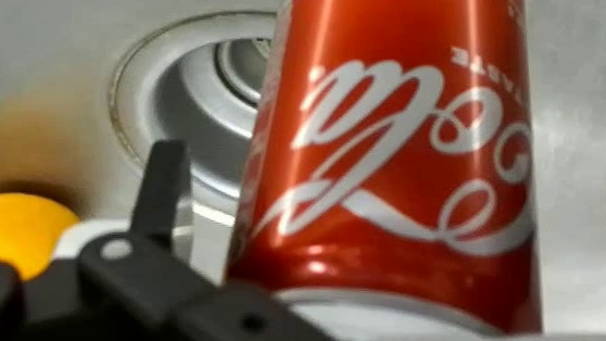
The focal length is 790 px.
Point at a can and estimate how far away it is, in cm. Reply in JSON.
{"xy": [400, 105], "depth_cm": 13.9}
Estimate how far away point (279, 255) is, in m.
0.130
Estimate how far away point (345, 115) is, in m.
0.141
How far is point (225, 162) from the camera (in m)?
0.308
